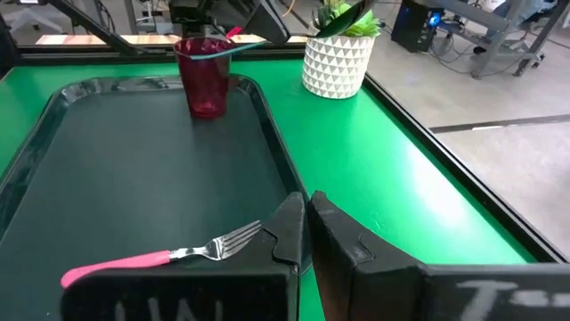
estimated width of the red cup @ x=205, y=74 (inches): 3
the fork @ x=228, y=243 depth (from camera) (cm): 33
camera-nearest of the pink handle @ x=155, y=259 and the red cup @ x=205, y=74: pink handle
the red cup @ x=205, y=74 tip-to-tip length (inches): 5
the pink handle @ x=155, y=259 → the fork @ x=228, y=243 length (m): 0.08
